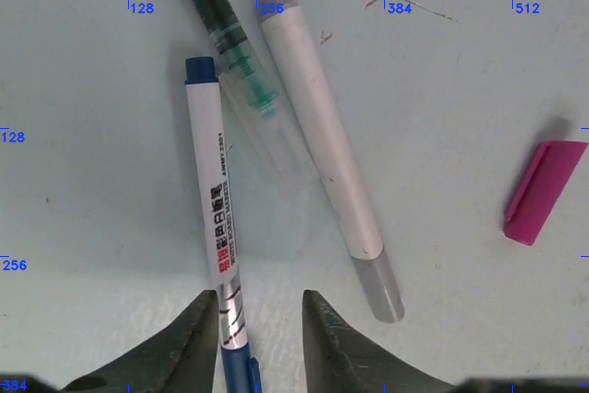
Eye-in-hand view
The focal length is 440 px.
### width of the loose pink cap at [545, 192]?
~1.6 centimetres

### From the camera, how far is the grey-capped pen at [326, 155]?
~14.9 centimetres

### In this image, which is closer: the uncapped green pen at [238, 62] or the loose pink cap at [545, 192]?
The uncapped green pen

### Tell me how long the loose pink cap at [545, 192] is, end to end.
~4.0 centimetres

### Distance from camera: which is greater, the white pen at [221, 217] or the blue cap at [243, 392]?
The blue cap

